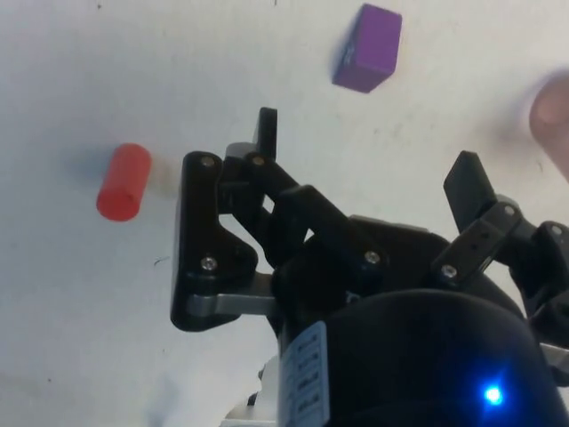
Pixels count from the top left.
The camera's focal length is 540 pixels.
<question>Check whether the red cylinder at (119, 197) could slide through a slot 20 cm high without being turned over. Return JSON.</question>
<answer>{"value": true}</answer>
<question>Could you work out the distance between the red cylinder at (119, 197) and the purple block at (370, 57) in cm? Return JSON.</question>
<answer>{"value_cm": 19.1}</answer>
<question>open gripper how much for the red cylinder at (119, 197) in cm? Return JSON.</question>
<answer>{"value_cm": 2.8}</answer>
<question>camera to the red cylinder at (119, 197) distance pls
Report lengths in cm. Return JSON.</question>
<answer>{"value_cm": 36.6}</answer>
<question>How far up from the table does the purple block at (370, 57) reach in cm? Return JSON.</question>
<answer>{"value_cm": 2.9}</answer>
